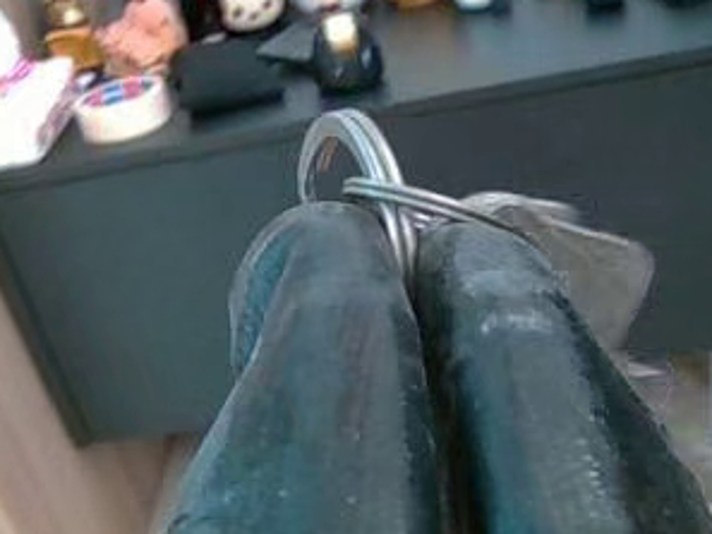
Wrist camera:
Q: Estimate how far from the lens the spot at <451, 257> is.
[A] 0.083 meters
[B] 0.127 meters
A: [A] 0.083 meters
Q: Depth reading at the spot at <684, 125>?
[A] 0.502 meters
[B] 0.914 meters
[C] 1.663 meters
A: [B] 0.914 meters
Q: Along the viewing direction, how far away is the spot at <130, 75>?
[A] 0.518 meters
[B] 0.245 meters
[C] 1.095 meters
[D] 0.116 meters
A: [C] 1.095 meters
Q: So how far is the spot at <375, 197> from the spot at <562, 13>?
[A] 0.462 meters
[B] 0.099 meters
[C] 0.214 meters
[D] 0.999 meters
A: [D] 0.999 meters
